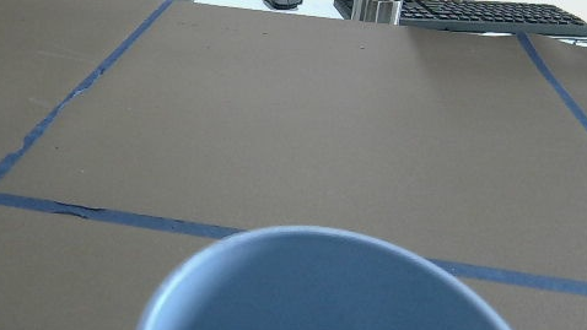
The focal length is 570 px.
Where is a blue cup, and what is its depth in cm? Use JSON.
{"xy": [305, 309], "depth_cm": 14.6}
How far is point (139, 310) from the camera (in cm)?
25.1
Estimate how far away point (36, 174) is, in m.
0.340
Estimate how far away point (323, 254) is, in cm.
14.1
